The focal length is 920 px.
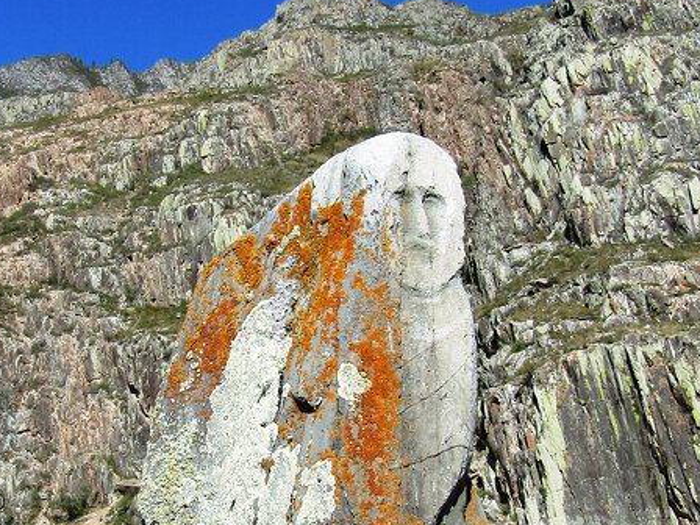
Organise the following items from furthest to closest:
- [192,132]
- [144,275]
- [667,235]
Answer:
[192,132]
[144,275]
[667,235]

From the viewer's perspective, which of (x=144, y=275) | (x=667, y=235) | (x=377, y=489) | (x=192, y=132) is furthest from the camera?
(x=192, y=132)

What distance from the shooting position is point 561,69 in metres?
68.1

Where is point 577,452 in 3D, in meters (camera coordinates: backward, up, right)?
(-44.77, -9.37, 11.10)

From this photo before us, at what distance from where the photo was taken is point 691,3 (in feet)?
249

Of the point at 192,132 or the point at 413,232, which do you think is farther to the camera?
the point at 192,132

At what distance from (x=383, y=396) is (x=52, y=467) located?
180ft

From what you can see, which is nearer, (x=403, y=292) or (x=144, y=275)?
(x=403, y=292)

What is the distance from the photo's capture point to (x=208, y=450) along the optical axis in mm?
4498

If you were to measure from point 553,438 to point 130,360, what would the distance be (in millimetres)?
27818

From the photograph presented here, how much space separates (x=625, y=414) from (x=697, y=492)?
4.83 m

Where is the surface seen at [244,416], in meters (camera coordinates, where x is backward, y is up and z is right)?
(-4.46, -0.76, -0.52)

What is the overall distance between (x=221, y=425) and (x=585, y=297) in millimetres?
49701

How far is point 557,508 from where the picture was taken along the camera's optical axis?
145 feet

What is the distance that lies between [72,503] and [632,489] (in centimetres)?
3136

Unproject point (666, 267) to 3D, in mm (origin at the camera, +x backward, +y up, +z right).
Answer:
(-50926, -409, 17254)

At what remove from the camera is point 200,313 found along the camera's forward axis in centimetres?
492

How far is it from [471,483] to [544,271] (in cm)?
5399

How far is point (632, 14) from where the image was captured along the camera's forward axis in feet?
258

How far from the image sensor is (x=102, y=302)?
63187mm

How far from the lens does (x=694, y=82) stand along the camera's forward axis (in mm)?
62780

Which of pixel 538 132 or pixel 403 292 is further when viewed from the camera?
pixel 538 132

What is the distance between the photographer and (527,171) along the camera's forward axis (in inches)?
2647
